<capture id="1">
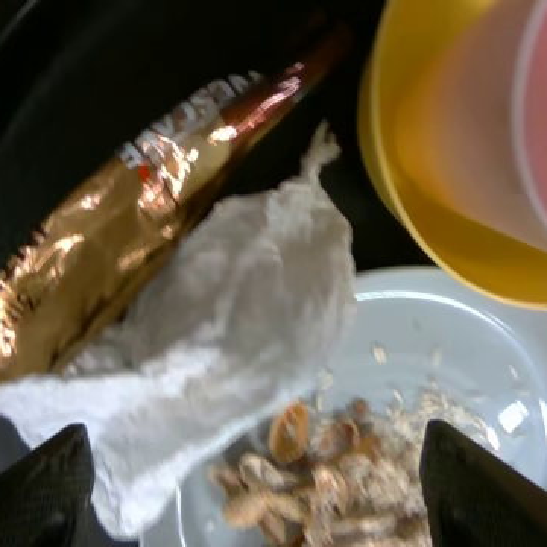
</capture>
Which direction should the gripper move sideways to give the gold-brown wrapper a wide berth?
right

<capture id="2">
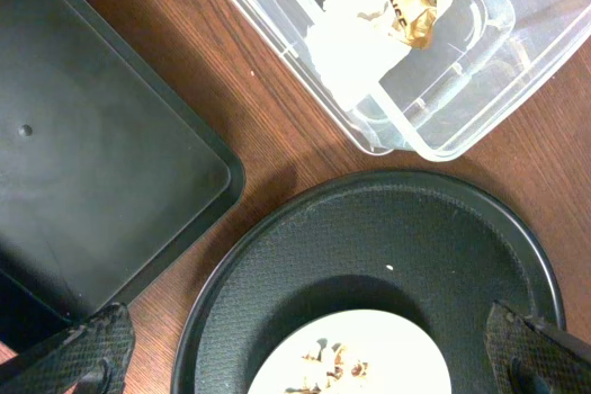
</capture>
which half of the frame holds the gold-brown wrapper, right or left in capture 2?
right

